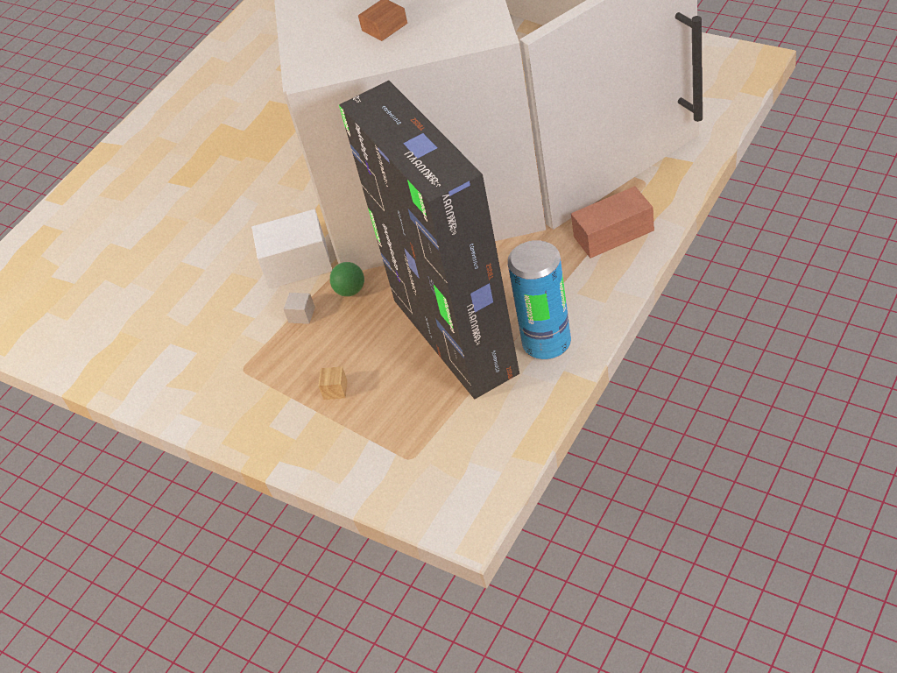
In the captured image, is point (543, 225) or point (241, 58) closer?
point (543, 225)

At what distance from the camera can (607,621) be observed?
6.139ft

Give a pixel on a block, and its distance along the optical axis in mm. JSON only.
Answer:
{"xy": [383, 19], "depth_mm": 1313}

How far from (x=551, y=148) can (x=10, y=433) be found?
4.390 ft

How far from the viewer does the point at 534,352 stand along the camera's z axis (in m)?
1.35

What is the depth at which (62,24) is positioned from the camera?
10.403 feet

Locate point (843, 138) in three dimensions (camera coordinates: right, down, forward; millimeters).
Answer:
(763, -384, 2460)

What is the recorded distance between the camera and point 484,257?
120.5cm

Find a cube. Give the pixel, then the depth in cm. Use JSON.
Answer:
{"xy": [333, 383], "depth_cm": 134.9}

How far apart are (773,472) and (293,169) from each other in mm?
903

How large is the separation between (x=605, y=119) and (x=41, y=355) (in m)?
0.70

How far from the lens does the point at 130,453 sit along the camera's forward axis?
222.7cm

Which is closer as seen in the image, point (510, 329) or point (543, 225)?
point (510, 329)

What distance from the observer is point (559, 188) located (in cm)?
144.2

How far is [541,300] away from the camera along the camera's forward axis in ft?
4.20

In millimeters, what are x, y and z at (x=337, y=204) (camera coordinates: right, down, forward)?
(-123, -146, 1408)

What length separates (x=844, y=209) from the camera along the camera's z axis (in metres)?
2.34

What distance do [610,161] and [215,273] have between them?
0.49 metres
